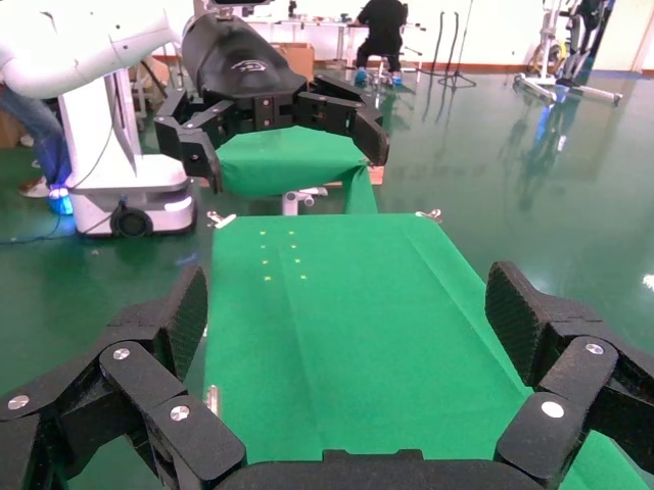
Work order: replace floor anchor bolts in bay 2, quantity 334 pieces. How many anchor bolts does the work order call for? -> The work order calls for 334 pieces.
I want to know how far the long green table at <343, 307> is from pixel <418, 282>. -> 0.17m
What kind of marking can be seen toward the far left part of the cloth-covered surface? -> Small pale yellow dots
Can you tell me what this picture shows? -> A gripper's black jaws frame a green cloth-covered table, with a white robot arm carrying another black gripper beyond it and people in the background of a large room.
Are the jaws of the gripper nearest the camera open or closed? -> Open
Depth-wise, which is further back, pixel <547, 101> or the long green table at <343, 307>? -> pixel <547, 101>
